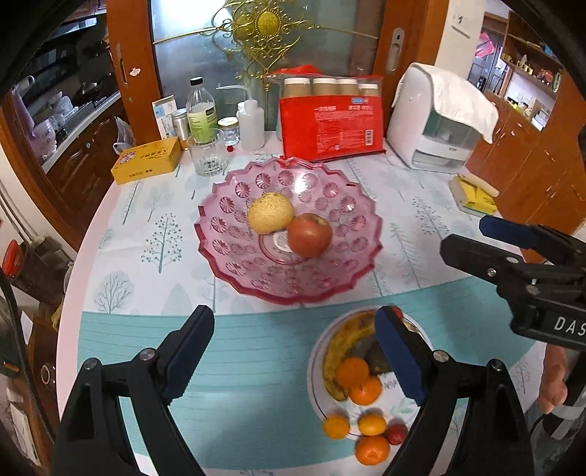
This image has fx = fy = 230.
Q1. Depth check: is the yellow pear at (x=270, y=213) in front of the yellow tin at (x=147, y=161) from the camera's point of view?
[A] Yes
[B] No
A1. A

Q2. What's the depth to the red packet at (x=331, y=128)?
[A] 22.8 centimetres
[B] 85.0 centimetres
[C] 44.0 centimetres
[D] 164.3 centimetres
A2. C

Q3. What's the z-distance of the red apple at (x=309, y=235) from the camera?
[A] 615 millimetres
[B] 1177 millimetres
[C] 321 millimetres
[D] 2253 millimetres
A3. C

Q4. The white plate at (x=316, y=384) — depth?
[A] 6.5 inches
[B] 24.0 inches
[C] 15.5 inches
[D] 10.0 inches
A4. D

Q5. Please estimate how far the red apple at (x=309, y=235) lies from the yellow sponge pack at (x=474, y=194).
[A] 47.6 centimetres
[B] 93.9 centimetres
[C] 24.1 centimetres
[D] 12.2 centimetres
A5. A

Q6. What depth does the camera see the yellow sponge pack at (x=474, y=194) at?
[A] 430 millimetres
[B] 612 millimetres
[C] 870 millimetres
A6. A

